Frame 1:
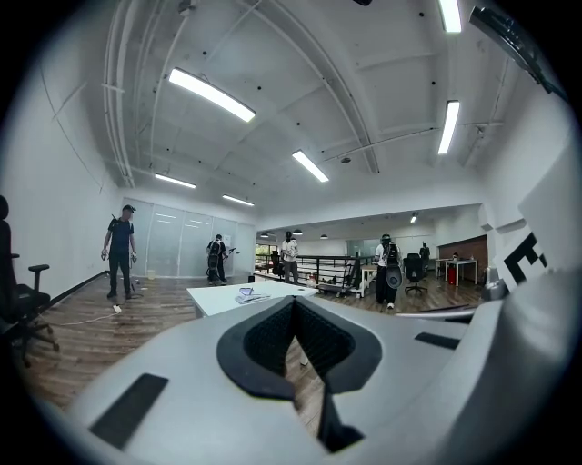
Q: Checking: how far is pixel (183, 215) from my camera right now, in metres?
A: Approx. 4.01 m
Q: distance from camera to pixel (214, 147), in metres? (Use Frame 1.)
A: Approx. 2.99 m
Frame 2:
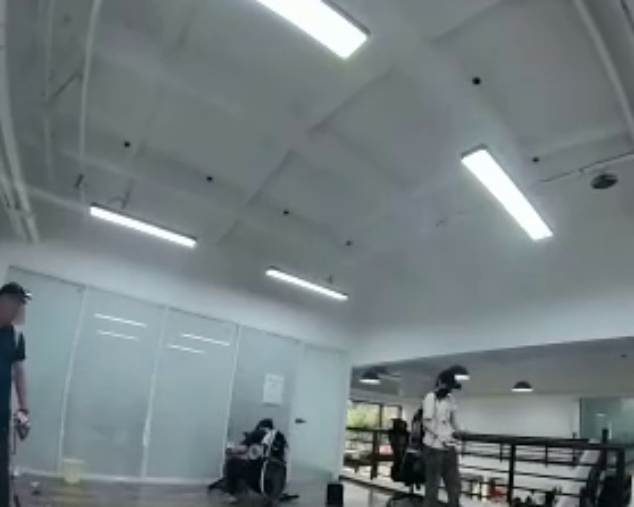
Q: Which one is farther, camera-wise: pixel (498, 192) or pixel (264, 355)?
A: Pixel (264, 355)
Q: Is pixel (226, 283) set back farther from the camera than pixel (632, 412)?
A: Yes
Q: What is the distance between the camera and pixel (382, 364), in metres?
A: Approx. 5.24 m
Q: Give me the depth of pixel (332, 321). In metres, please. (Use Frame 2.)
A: Approx. 6.07 m
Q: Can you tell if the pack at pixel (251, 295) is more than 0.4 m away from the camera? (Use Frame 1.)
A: Yes
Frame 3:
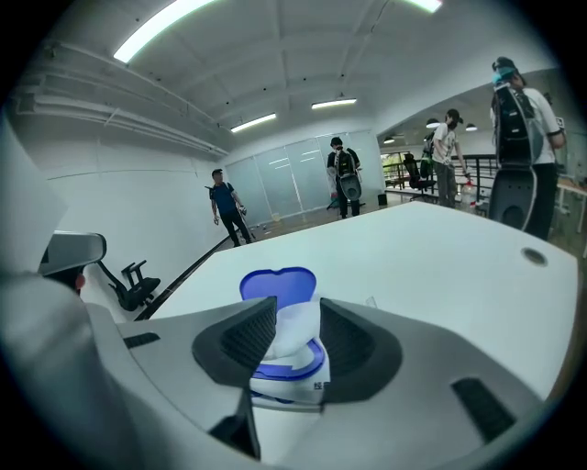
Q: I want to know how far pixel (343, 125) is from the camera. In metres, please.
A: Approx. 3.73 m
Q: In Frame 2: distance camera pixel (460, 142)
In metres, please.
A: Approx. 3.09 m
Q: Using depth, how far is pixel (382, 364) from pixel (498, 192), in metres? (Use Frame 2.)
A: Approx. 3.71 m
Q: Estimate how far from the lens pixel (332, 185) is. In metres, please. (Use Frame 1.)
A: Approx. 4.13 m
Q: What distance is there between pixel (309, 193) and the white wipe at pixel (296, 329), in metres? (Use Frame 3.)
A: Approx. 4.64 m
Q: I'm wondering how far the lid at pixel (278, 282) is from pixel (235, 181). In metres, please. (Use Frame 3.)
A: Approx. 5.02 m
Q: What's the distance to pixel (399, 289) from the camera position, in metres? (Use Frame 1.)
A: Approx. 3.25 m
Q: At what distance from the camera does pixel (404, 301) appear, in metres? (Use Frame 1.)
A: Approx. 2.29 m
